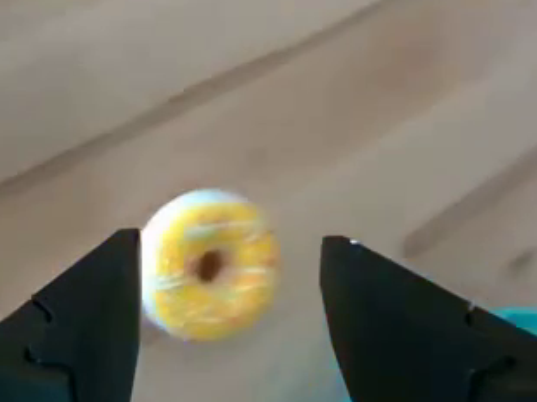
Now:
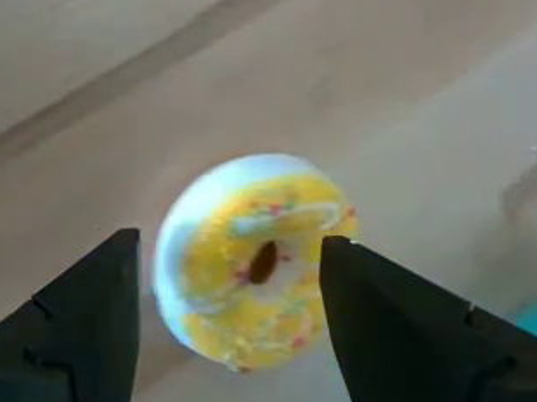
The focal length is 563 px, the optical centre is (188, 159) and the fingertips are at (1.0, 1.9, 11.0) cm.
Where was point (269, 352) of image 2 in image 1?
[210, 325]
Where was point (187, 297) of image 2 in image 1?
[155, 277]
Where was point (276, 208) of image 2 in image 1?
[215, 222]
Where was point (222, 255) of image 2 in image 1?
[178, 251]
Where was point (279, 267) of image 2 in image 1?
[223, 271]
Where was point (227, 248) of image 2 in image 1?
[181, 246]
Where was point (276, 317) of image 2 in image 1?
[216, 296]
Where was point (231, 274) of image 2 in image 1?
[184, 263]
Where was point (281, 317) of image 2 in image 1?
[220, 297]
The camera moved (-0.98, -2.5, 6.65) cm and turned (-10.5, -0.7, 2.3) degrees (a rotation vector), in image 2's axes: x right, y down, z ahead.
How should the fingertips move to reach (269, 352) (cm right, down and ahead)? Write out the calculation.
In image 1: (210, 325)
Lens distortion: small
Corrected for the turn = (210, 325) rotated by (10.5, 0.7, -2.3) degrees = (220, 216)
Disparity in y = 216 - 352 = -136 px
Pixels from centre = 216 - 159 = 57 px
Depth = (focal length × move down - pixels from centre × move ahead) / disparity = (563 × (-2.5) - 57 × 6.65) / (-136) = (-1407.5 - 379.05) / (-136) = -1786.55 / (-136) = 13.1 cm
Right of the camera = (x - centre x) × depth / focal length = (269 - 188) × 13.1 / 563 = 1.9 cm
Down from the camera = (y - centre y) × depth / focal length = (352 - 159) × 13.1 / 563 = 4.5 cm
From the fingertips = (right, down, depth) - fingertips = (1.9, 4.5, 13.1) - (1.0, 1.9, 11.0) = (0.9, 2.6, 2.1) cm
Between the fingers? no
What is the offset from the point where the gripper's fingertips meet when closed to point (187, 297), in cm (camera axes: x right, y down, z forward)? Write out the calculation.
In image 1: (155, 277)
Lens distortion: small
Corrected for the turn = (155, 277) rotated by (10.5, 0.7, -2.3) degrees = (165, 173)
Disparity in y = 173 - 297 = -124 px
Pixels from centre = 173 - 159 = 14 px
Depth = (focal length × move down - pixels from centre × move ahead) / disparity = (563 × (-2.5) - 14 × 6.65) / (-124) = (-1407.5 - 93.1) / (-124) = -1500.6 / (-124) = 12.1 cm
Right of the camera = (x - centre x) × depth / focal length = (187 - 188) × 12.1 / 563 = 0.0 cm
Down from the camera = (y - centre y) × depth / focal length = (297 - 159) × 12.1 / 563 = 3.0 cm
From the fingertips = (right, down, depth) - fingertips = (0.0, 3.0, 12.1) - (1.0, 1.9, 11.0) = (-1.0, 1.1, 1.1) cm
Between the fingers? maybe
